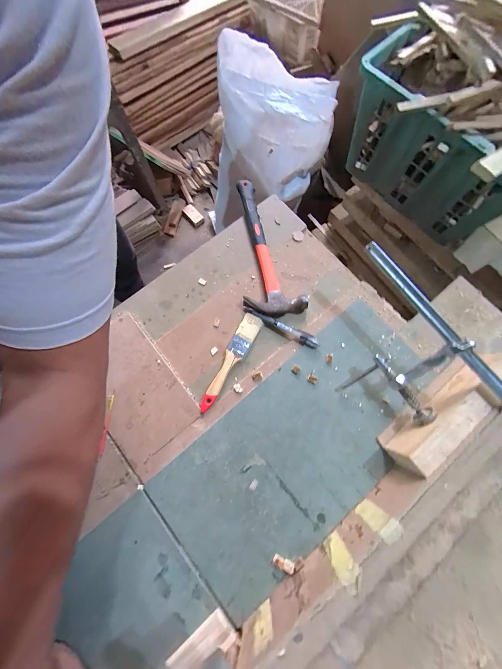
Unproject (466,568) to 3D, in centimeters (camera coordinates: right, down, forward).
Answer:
(33.1, 36.0, 37.4)

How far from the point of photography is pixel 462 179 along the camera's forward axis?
449 mm

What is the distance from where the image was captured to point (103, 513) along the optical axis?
33.6 cm

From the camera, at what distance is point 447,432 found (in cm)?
30.7

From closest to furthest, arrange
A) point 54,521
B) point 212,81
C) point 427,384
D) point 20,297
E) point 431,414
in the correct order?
point 20,297 → point 54,521 → point 431,414 → point 427,384 → point 212,81

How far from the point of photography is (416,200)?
1.845ft

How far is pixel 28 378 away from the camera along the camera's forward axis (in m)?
0.194

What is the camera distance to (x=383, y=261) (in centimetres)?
33.0

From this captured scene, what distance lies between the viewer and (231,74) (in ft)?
2.136

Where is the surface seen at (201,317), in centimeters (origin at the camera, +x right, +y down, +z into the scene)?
(-8.4, -2.8, 41.6)

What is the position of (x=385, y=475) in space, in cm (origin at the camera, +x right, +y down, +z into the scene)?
(19.0, 19.9, 34.5)

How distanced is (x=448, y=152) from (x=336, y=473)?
1.876 ft

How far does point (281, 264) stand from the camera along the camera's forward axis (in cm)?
43.9

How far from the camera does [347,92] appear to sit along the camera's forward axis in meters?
0.884

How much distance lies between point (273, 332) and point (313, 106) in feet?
2.311

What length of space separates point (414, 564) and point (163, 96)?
2.134 meters

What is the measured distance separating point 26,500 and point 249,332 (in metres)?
0.300

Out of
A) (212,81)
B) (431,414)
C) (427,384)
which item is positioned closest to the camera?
(431,414)

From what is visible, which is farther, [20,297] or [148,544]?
[148,544]

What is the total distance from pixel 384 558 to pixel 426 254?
669 millimetres

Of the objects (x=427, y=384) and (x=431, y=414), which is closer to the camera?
(x=431, y=414)

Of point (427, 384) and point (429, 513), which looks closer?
point (429, 513)

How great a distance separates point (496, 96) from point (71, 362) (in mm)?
735
